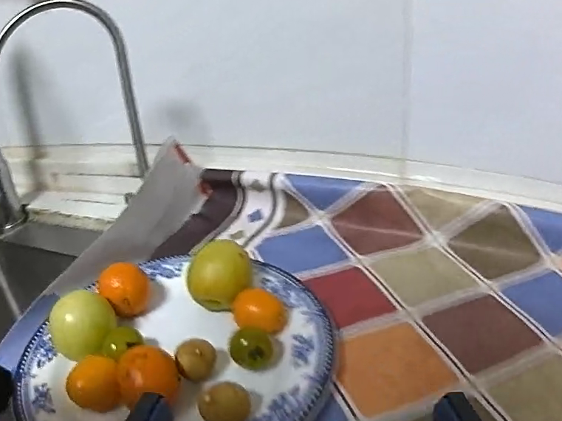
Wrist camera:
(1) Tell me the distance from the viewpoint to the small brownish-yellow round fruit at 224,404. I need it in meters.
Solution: 0.238 meters.
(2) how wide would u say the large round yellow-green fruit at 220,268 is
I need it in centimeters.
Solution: 5.0 centimeters.
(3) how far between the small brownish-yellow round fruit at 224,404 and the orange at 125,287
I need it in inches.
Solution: 5.1 inches.
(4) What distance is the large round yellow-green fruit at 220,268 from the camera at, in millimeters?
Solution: 309 millimeters.
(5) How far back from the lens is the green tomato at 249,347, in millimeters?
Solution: 277 millimeters.
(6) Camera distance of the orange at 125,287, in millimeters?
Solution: 314 millimeters.
